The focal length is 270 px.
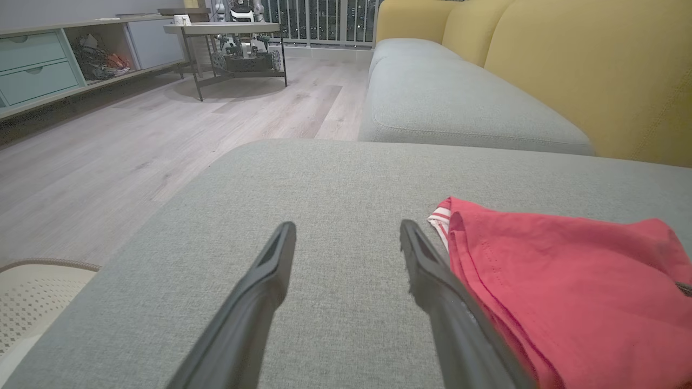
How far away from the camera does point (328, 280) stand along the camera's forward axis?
21.5 cm

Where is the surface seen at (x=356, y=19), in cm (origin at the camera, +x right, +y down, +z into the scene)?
(13.3, -243.9, 340.2)

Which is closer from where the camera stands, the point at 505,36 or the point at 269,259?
the point at 269,259

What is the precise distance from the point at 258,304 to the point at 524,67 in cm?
132.7

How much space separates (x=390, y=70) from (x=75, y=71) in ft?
6.100

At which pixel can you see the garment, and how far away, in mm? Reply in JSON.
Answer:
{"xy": [567, 280], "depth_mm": 174}

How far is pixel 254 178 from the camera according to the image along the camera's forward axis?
350 mm

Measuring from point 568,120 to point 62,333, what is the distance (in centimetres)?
108.7

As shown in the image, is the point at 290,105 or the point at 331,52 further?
the point at 331,52

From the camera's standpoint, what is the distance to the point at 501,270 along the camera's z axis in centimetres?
18.9

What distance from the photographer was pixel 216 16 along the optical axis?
2.444 metres

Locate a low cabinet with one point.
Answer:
(37, 69)

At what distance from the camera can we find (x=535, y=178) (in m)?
0.342

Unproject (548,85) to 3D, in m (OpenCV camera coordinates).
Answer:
(0.672, -0.401, 0.854)

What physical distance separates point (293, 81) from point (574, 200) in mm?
2512

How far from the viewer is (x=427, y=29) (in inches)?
94.46

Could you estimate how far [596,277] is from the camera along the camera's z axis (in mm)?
174

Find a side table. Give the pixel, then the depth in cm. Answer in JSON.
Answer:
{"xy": [233, 28], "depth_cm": 166.0}

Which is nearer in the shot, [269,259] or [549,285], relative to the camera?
[269,259]

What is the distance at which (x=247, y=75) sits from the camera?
7.466 feet
